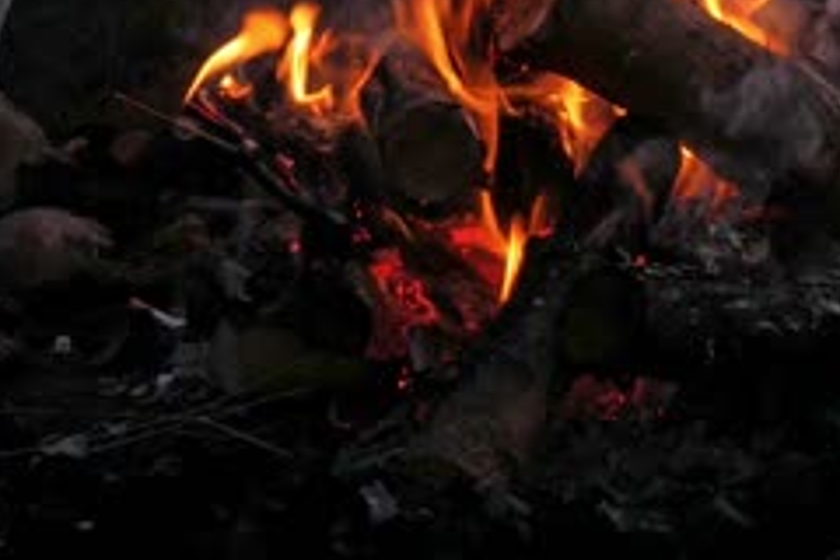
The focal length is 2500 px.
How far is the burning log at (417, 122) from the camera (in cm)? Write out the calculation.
Endpoints: (402, 49), (430, 216)
True size ≈ 22.1 cm
Size in the image = sqrt((430 - 402)^2 + (216 - 49)^2) = 169 px
Depth = focal length * true size / size in the image = 2500 * 22.1 / 169 = 326.9 cm
